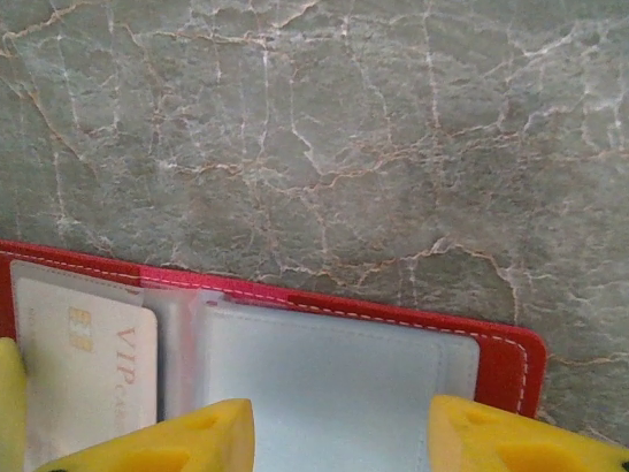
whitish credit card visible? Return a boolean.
True
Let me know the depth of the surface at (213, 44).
10.6 cm.
